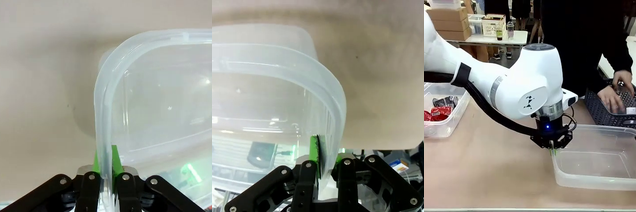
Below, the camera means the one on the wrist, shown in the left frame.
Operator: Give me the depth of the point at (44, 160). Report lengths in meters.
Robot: 0.242
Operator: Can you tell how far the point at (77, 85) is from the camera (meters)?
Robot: 0.213
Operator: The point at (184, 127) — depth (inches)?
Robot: 10.0
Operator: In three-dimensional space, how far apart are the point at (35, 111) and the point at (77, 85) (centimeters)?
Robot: 6.3
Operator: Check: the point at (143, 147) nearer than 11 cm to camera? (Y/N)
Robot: N
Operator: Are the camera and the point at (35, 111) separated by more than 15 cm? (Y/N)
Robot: Y
